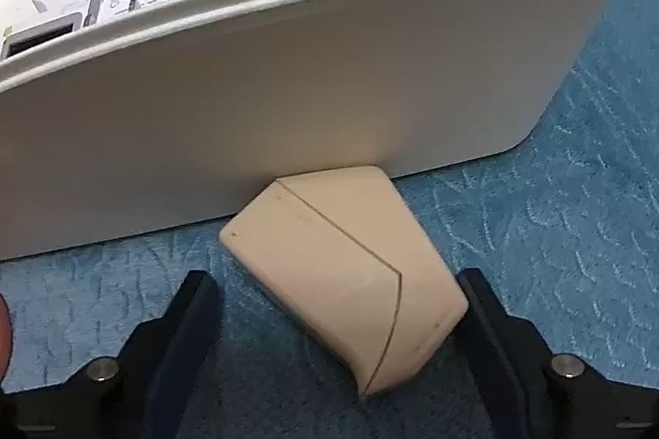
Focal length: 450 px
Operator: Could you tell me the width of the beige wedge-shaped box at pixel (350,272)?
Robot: 3.7 cm
